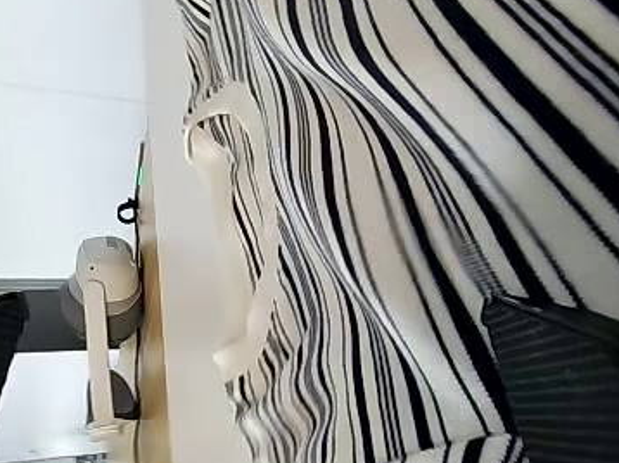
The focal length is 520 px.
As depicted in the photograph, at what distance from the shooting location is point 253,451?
8.71 inches

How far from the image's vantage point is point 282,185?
8.10 inches

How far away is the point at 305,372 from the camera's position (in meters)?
0.180

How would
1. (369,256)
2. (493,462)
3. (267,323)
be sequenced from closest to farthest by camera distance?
(493,462)
(369,256)
(267,323)

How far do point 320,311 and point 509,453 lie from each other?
0.081 meters

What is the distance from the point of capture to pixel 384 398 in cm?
13.9

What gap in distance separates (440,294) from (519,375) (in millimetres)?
48

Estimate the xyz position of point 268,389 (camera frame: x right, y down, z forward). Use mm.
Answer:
(-17, 66, 210)

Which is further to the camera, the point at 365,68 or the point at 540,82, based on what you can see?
the point at 365,68

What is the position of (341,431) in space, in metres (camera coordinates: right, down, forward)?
(0.010, 0.060, 0.154)

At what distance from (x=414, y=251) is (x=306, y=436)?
8.0 cm

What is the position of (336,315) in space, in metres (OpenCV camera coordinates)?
(0.008, 0.027, 0.165)

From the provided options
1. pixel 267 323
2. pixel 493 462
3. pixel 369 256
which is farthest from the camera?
pixel 267 323

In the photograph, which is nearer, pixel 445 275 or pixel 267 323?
pixel 445 275

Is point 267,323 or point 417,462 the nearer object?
point 417,462

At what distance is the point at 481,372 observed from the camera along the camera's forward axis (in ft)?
0.373

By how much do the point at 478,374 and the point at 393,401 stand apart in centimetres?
2.9

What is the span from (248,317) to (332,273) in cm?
8.4

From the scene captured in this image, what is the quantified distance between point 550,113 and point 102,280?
0.644m

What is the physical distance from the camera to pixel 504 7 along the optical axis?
122mm

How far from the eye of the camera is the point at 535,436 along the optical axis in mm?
76

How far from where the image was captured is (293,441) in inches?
7.22

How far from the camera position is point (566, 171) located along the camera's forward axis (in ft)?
0.343
